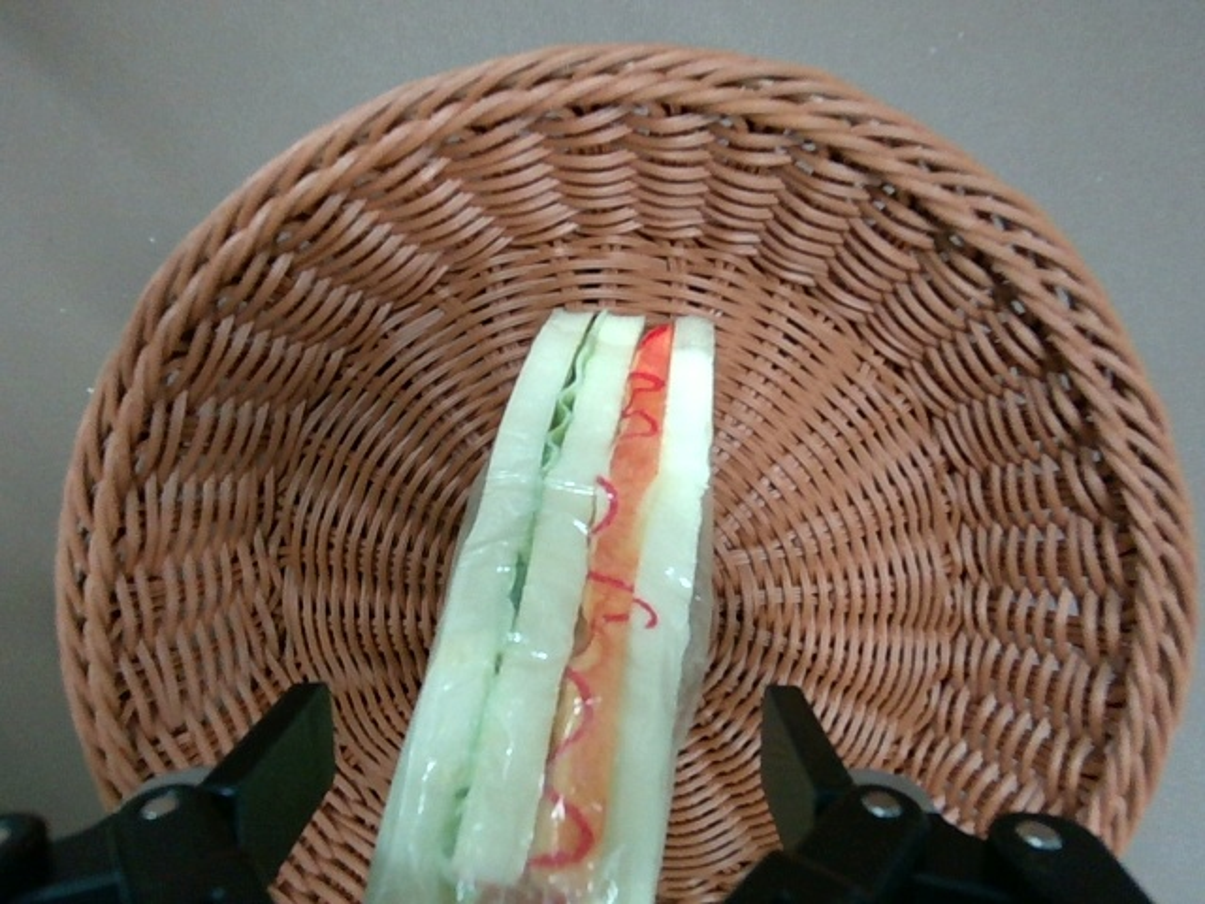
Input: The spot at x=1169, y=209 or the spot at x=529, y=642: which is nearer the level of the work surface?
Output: the spot at x=1169, y=209
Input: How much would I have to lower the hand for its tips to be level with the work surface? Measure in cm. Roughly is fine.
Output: approximately 8 cm
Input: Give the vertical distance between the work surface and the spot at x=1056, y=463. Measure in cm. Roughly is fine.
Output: approximately 4 cm
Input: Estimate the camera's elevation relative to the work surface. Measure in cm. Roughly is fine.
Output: approximately 23 cm
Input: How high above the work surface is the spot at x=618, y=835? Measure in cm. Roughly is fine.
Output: approximately 12 cm
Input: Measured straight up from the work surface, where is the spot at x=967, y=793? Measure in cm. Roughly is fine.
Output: approximately 3 cm
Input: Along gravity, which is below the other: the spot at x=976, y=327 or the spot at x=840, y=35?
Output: the spot at x=840, y=35
